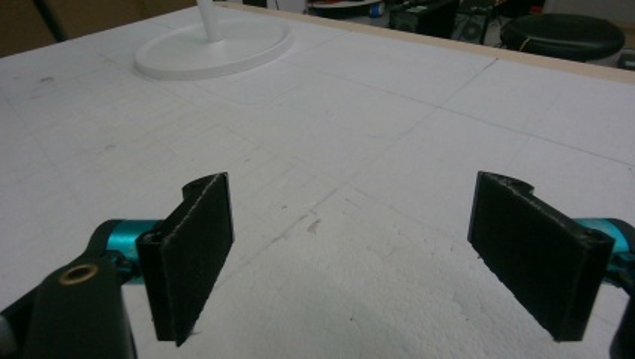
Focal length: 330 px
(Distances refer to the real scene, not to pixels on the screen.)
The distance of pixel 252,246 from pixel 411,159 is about 12.1 cm.
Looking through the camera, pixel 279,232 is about 18.4 cm away.
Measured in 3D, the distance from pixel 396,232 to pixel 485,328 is 6.0 cm.
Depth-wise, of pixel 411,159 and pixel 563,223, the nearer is pixel 563,223.
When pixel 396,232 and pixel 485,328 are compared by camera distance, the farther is pixel 396,232.
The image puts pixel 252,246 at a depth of 17.8 cm.
